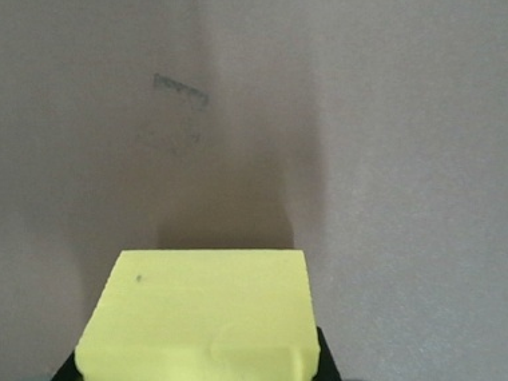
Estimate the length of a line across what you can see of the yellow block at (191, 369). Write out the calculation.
Physical size ≈ 5.7 cm
Edge pixels: (79, 369), (314, 369)
Size in pixels = 314 - 79 = 235 px
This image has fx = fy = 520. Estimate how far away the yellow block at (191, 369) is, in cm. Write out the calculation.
Distance from the camera = focal length · physical size / size in pixels = 520 · 5.7 / 235 = 12.6 cm
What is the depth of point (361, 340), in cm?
19.2
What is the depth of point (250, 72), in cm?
17.4
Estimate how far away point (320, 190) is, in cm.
18.1
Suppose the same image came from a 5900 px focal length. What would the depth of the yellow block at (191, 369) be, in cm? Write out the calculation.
Distance from the camera = focal length · physical size / size in pixels = 5900 · 5.7 / 235 = 143.1 cm
